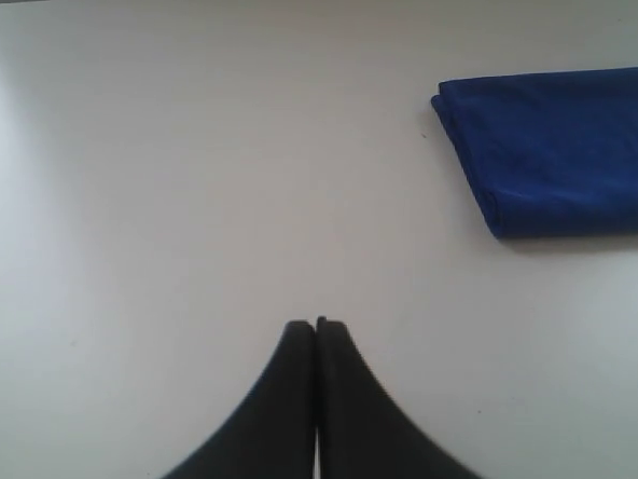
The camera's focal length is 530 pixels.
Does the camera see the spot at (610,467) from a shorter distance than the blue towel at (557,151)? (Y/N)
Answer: Y
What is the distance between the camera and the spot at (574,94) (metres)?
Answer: Around 0.419 m.
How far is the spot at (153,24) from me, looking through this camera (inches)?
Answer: Close to 21.7 in.
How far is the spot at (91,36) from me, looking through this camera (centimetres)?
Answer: Roughly 53.0 cm.
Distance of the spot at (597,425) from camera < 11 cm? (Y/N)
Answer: N
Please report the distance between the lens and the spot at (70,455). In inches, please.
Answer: It's roughly 9.0 in from the lens.
